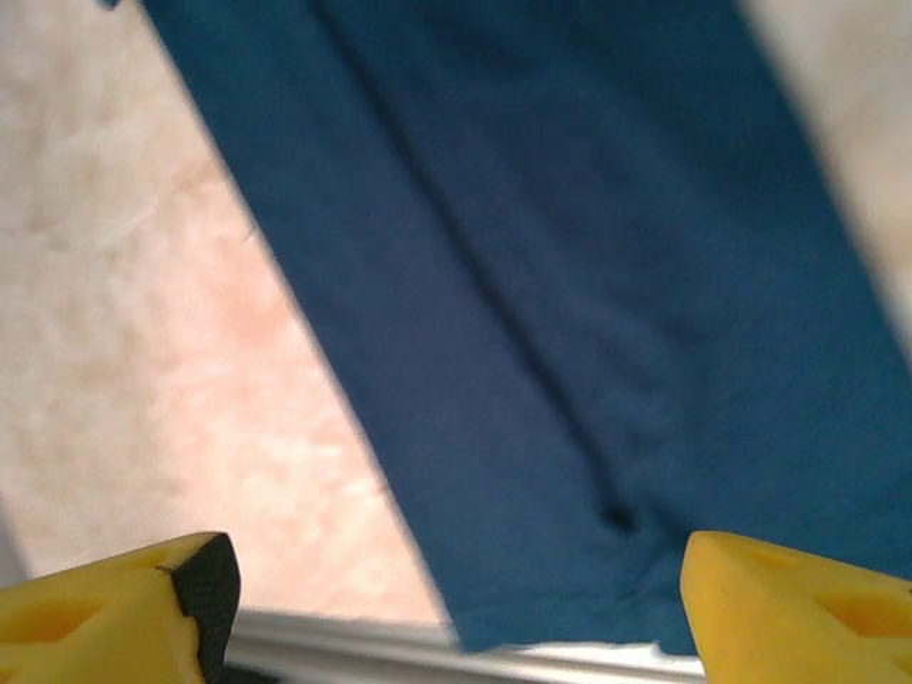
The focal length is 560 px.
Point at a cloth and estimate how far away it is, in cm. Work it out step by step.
Location: (552, 227)
Edges: (339, 381), (809, 147)
Apparent span = √((809 - 339)² + (381 - 147)²) = 525 px
True span ≈ 21.7 cm
Depth = focal length · true span / apparent span = 560 · 21.7 / 525 = 23.1 cm
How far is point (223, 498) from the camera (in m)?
0.375
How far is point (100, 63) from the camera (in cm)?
31.4
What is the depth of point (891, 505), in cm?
18.3
